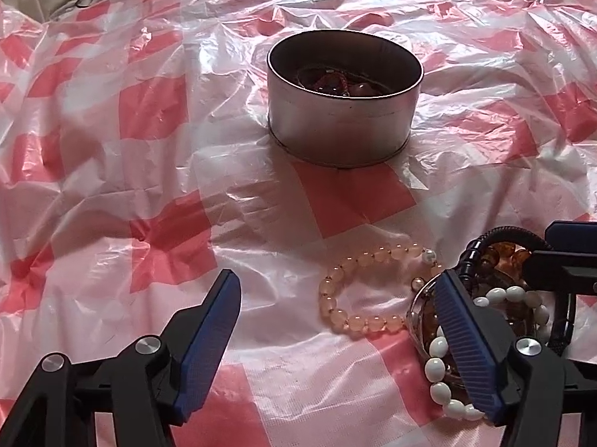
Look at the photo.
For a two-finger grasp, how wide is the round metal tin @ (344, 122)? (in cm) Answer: 9 cm.
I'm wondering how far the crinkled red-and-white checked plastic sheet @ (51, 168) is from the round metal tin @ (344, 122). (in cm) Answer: 21 cm.
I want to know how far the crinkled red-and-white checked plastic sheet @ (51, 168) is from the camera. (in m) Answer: 0.20 m.
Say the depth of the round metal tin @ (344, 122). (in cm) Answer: 19 cm.
